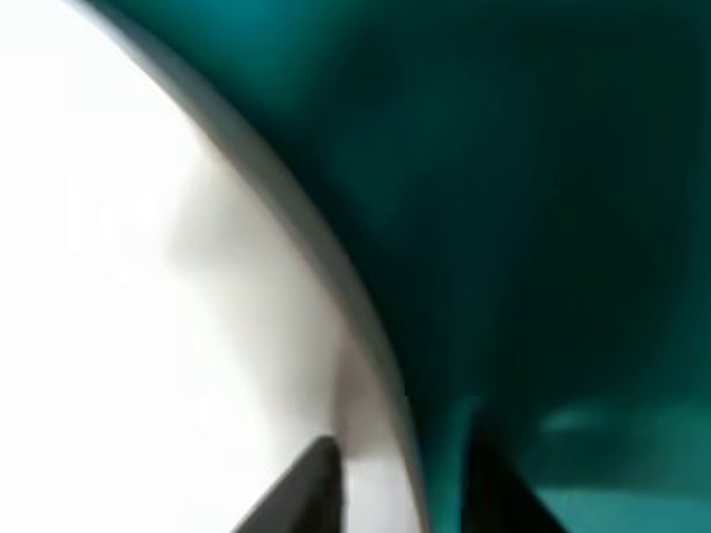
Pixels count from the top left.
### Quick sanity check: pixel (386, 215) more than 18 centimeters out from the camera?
no

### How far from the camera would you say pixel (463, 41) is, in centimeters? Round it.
7

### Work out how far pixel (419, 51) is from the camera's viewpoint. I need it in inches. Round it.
3

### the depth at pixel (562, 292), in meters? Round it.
0.08

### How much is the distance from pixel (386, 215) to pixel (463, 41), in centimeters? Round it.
3

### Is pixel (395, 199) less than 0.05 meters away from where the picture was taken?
no

